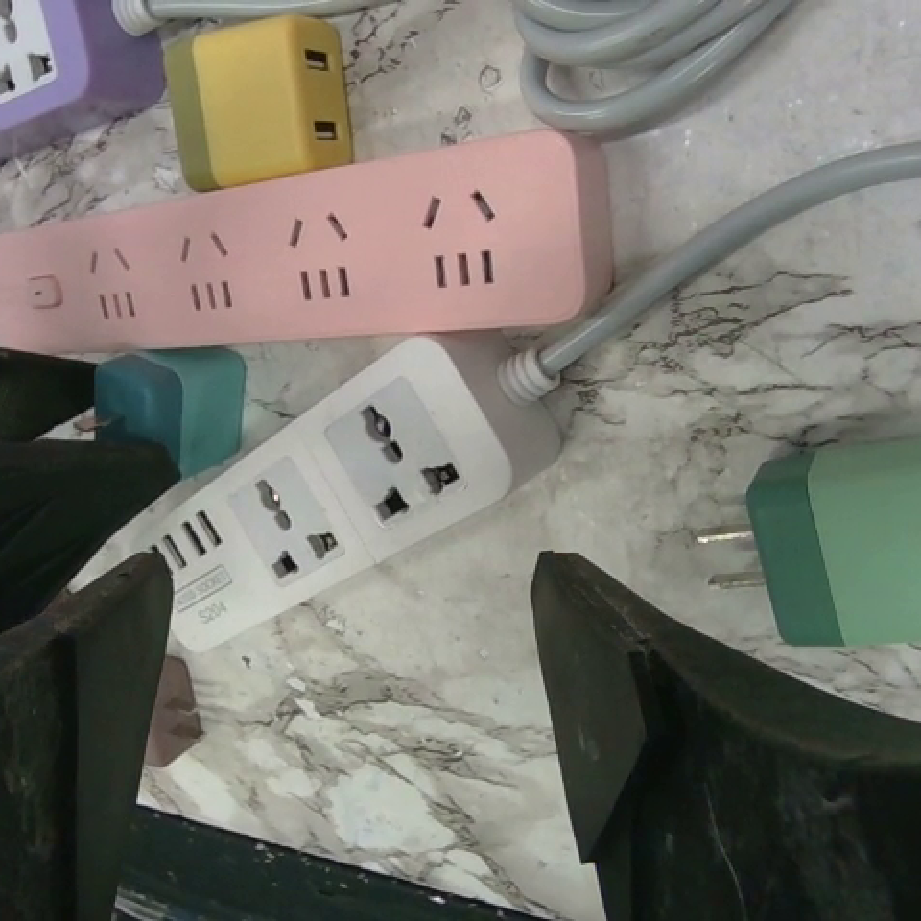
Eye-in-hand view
Operator: With a gradient filter shading the upper part of the frame, which of the white power strip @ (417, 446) or the pink plug adapter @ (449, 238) receives heavier shading?
Robot: the pink plug adapter
Operator: In a Cartesian frame with y pointing up over the image, would subtracting the y of the pink plug adapter from the y of the white power strip give a positive or negative number?
Robot: negative
